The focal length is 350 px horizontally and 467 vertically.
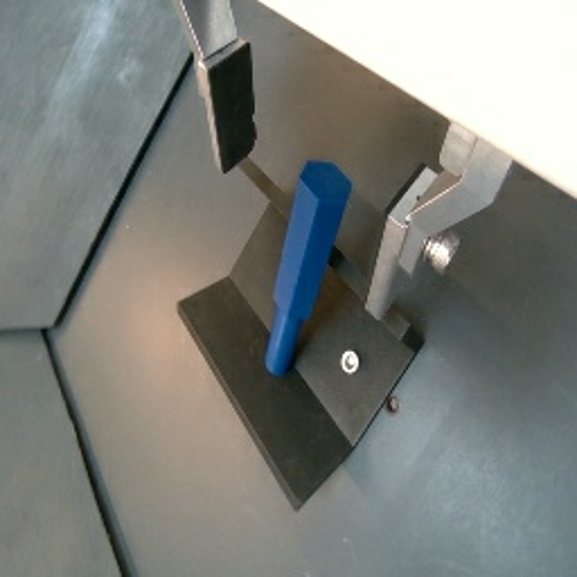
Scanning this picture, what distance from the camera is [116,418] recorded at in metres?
0.291

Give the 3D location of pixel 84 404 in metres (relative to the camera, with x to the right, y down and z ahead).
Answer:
(-0.177, 0.079, 0.313)

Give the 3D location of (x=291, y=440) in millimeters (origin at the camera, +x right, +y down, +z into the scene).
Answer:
(5, 60, 185)

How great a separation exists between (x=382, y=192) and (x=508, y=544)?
5.78 inches

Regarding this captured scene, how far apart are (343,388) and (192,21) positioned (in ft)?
0.494

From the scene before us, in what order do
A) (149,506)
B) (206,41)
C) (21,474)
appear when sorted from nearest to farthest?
(206,41), (149,506), (21,474)

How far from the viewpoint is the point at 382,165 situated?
0.702 feet

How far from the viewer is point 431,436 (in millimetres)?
179

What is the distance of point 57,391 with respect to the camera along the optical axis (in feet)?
1.062

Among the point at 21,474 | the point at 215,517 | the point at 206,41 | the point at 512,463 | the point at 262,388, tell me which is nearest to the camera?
the point at 206,41

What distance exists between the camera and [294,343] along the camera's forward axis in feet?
0.633

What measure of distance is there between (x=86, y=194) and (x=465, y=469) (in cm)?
33.8

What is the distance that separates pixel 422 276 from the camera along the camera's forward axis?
0.193 m

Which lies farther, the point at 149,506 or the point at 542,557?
the point at 149,506

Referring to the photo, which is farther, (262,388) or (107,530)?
(107,530)

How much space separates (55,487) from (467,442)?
0.299 metres

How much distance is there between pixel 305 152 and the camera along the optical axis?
0.242 meters

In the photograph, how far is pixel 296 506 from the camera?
0.169 m

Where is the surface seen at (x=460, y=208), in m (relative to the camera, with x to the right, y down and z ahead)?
(0.044, -0.015, 0.086)

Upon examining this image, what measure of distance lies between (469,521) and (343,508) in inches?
2.46

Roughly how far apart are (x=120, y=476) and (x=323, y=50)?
11.36 inches

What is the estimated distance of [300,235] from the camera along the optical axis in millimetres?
146

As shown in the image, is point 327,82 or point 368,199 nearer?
point 368,199
